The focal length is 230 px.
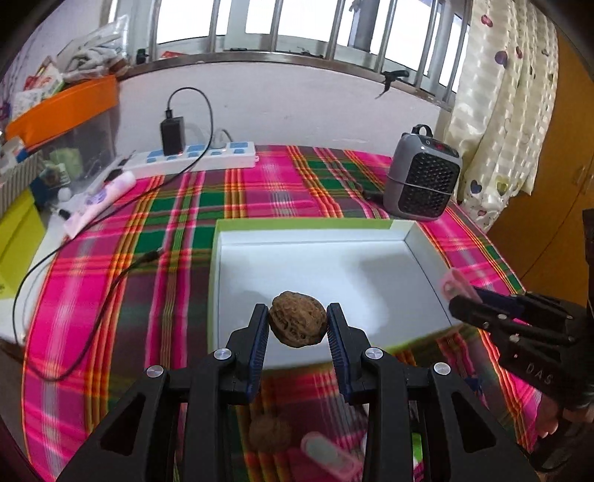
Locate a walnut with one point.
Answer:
(297, 323)

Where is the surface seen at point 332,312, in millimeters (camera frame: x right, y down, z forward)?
(17, 29, 108)

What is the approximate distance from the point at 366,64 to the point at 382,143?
0.245 meters

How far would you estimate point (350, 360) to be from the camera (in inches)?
2.85

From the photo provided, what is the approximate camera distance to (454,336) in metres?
0.194

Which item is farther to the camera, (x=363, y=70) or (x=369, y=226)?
(x=363, y=70)

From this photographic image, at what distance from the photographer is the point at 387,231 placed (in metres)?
0.269

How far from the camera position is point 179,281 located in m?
0.201

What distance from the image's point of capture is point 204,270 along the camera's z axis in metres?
0.214

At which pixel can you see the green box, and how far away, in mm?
(423, 243), 251 mm

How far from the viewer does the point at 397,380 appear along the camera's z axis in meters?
0.059

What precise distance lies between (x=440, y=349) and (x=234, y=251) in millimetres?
238

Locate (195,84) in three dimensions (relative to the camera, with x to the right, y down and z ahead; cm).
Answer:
(-22.6, -37.2, 36.9)

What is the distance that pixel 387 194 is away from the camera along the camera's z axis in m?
0.312

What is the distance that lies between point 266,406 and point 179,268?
155 mm

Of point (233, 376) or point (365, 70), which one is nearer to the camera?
point (233, 376)

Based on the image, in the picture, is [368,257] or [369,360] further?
[368,257]

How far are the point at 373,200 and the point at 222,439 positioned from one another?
0.369 meters

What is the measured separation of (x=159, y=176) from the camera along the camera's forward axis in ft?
1.093
